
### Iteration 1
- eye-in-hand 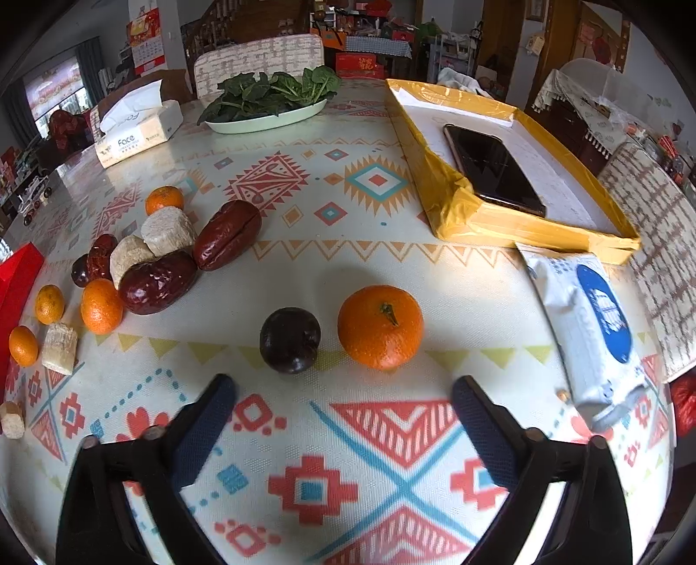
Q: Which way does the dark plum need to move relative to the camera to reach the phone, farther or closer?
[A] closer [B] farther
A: [B]
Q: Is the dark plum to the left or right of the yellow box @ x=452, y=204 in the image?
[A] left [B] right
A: [A]
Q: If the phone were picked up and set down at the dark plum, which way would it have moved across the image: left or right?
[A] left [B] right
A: [A]
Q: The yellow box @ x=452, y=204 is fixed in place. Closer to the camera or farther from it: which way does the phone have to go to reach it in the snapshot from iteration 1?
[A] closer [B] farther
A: [A]
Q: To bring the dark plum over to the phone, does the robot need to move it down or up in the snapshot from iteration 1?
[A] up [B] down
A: [A]

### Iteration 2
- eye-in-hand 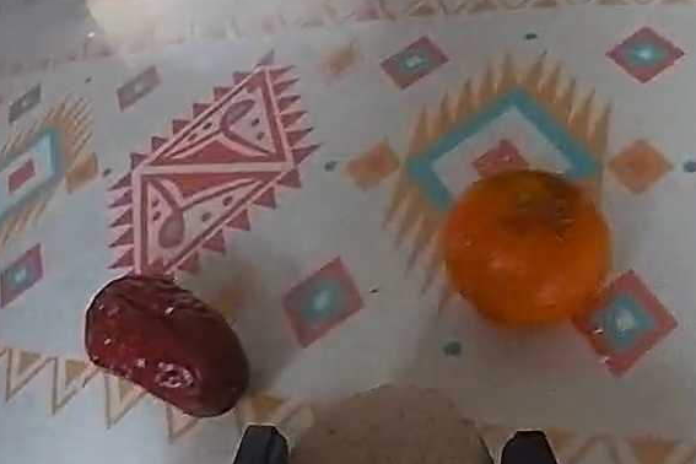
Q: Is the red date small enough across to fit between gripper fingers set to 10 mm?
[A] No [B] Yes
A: [A]
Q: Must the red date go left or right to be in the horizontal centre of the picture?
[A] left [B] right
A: [B]
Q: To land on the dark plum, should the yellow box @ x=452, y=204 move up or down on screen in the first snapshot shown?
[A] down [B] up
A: [A]
